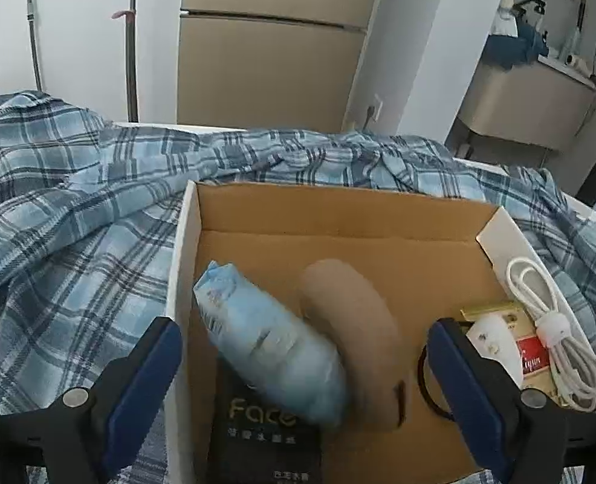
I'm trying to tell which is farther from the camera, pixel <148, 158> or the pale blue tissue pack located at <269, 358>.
Pixel <148, 158>.
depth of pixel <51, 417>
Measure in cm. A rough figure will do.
Around 6 cm.
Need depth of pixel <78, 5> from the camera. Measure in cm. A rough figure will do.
Around 104 cm.
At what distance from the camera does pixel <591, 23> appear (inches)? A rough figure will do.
Around 50 in.
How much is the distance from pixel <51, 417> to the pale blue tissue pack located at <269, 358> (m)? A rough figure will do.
Around 0.08 m.
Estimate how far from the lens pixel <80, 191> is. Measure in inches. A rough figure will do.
Around 9 in.
